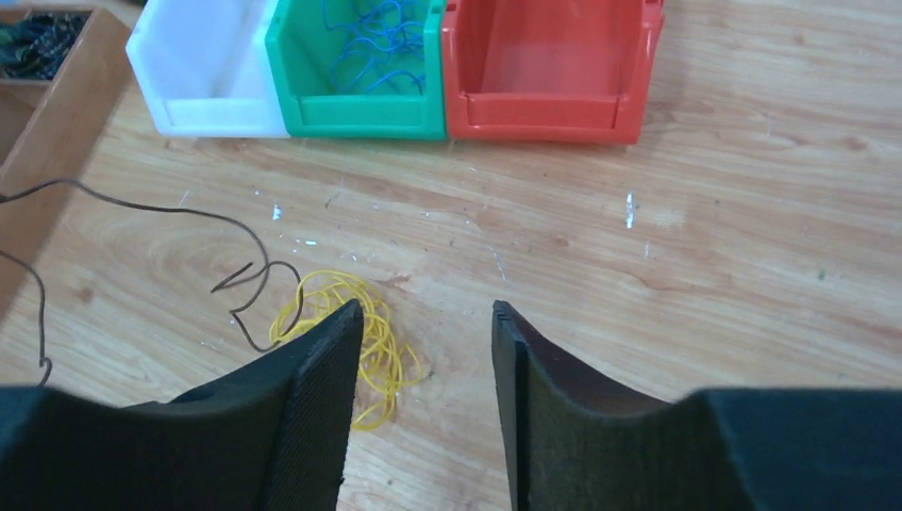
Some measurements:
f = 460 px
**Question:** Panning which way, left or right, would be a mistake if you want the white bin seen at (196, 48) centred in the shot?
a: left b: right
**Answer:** b

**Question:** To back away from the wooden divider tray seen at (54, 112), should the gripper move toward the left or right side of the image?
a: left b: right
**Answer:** b

